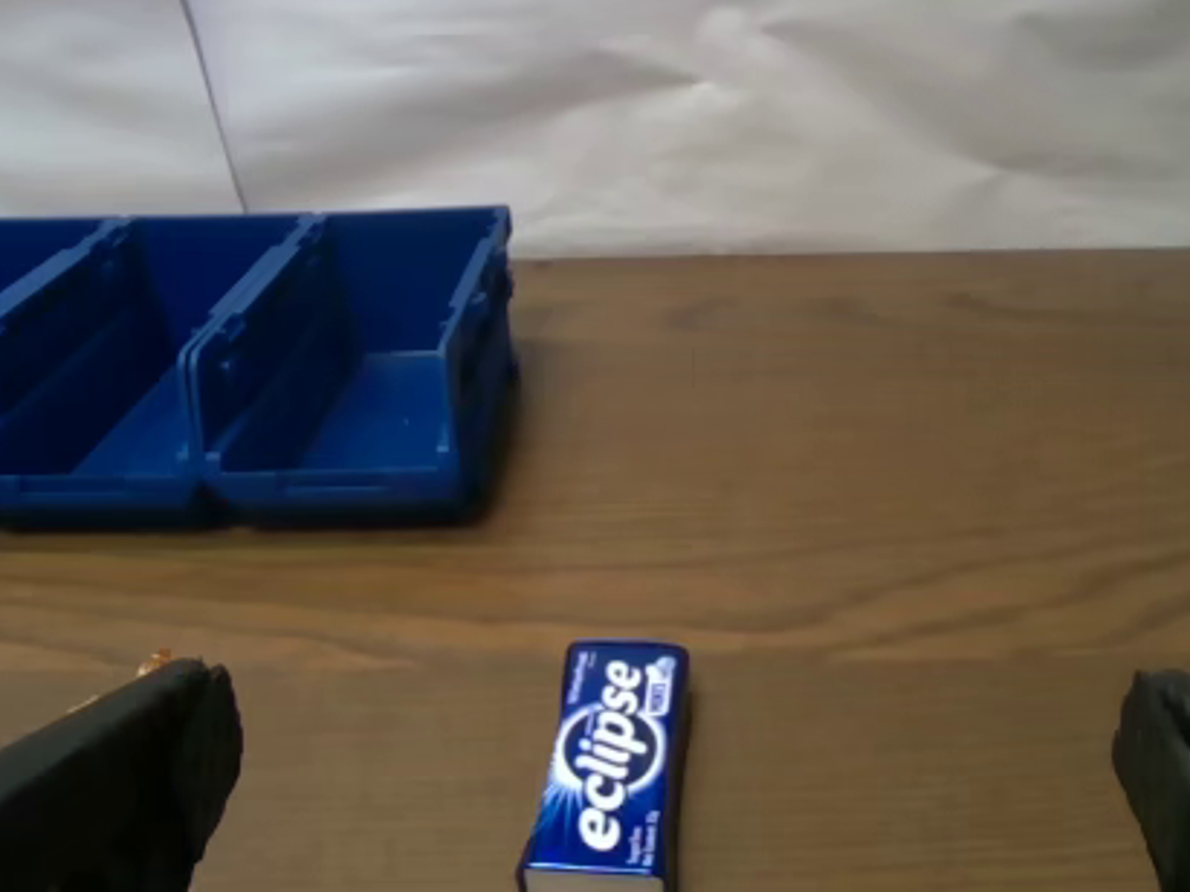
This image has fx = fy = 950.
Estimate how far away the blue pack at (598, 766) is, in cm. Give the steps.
Real size ≈ 3.5 cm
Edge pixels: (552, 762), (679, 774)
Size in the image = sqrt((679 - 552)^2 + (774 - 762)^2) = 128 px
Distance = focal length * real size / size in the image = 950 * 3.5 / 128 = 26.0 cm
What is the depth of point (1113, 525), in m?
0.381
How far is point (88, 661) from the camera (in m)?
0.328
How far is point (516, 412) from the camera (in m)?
0.462
